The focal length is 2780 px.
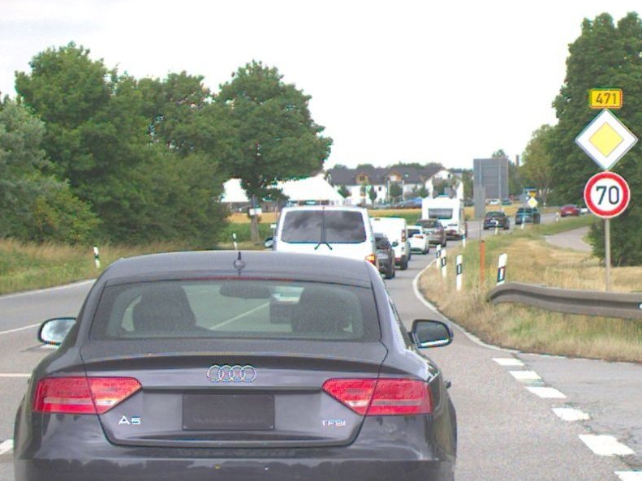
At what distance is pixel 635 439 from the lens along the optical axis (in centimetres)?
1998

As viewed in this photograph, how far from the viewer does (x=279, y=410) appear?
34.4 feet

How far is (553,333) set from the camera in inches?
1382

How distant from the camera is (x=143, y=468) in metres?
10.4

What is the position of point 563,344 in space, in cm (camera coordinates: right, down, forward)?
(296, 126, 3382)

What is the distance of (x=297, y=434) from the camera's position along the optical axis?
10531mm

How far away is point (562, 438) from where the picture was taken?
65.5 ft

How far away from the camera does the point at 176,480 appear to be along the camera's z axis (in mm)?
10357

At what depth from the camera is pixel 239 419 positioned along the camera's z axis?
10.5 meters

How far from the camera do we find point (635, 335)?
3256cm

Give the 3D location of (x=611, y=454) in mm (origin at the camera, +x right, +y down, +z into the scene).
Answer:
(1962, 1438, 18747)
